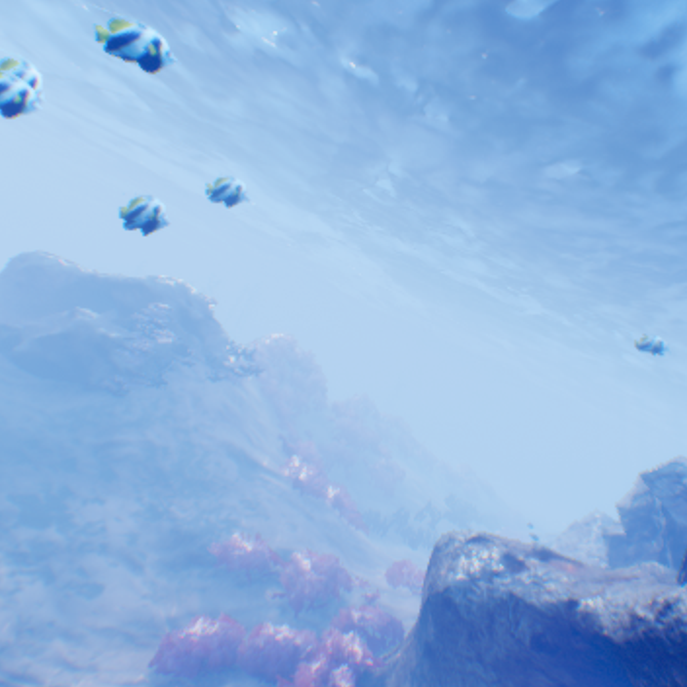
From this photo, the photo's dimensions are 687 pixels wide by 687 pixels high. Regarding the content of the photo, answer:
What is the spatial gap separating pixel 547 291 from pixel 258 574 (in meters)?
25.0

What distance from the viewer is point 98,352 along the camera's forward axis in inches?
736

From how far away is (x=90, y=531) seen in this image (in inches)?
555

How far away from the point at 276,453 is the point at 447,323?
147ft

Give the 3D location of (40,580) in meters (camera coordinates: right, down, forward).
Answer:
(-5.14, 3.98, 12.44)

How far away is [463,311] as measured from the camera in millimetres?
52896

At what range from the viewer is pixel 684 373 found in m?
39.0

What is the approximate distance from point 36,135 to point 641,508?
65.7 meters

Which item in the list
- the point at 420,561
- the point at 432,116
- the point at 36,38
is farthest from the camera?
the point at 36,38

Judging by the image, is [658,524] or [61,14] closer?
[658,524]

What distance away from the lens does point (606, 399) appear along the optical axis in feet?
222

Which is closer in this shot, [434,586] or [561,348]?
[434,586]

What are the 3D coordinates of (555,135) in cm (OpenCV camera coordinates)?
(618, -605, 1682)

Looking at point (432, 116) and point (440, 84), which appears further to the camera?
point (432, 116)

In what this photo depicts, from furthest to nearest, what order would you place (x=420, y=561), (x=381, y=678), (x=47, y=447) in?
(x=420, y=561), (x=47, y=447), (x=381, y=678)

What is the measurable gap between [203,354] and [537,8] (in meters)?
14.9

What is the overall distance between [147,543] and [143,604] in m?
1.68

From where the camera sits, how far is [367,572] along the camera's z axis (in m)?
17.2

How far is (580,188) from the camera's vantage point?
19413 mm

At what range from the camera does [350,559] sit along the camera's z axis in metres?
17.6

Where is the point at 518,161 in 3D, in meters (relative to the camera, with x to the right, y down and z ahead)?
(5.87, -6.11, 19.57)

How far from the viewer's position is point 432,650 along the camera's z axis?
957 cm

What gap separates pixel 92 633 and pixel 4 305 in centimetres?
1238
